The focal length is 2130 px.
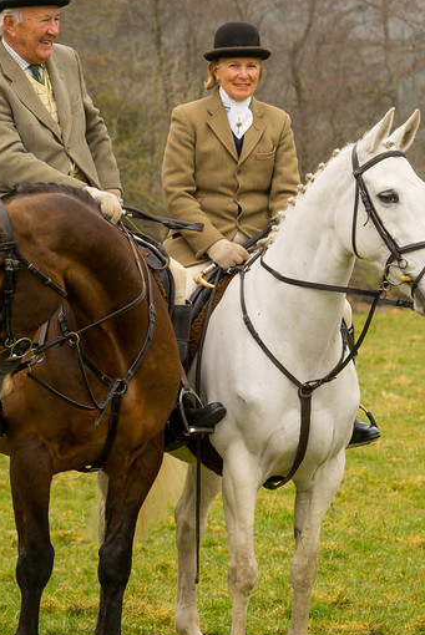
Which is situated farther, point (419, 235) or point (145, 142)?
point (145, 142)

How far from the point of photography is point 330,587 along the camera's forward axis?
1482 centimetres

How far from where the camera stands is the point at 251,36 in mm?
12298

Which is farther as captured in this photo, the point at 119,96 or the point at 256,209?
the point at 119,96

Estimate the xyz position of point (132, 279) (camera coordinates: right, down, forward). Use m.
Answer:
(-0.38, -0.18, 10.04)

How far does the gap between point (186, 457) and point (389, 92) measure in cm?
4716

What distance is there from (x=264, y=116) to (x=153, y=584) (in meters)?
4.02

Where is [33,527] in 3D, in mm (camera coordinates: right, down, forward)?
(-849, 994, 10044)

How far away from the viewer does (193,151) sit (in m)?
12.7

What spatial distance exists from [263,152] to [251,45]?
2.18ft

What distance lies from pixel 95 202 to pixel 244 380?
134 centimetres

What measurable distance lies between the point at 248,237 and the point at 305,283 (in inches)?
94.8

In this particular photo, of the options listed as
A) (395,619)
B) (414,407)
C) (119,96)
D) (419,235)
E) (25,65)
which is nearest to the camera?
(419,235)

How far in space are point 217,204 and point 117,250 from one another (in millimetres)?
2955

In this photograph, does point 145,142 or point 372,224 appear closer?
point 372,224

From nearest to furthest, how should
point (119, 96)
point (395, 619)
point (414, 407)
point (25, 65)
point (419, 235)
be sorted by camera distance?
point (419, 235) < point (25, 65) < point (395, 619) < point (414, 407) < point (119, 96)

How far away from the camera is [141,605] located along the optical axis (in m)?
14.0

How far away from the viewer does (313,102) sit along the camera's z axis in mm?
56791

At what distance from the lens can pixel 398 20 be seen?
6279cm

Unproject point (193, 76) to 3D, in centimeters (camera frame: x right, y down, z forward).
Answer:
(-48, -619, 5478)

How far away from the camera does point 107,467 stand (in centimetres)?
1053

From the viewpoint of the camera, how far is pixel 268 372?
1064 centimetres

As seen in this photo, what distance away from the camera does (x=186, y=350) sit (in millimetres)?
11577
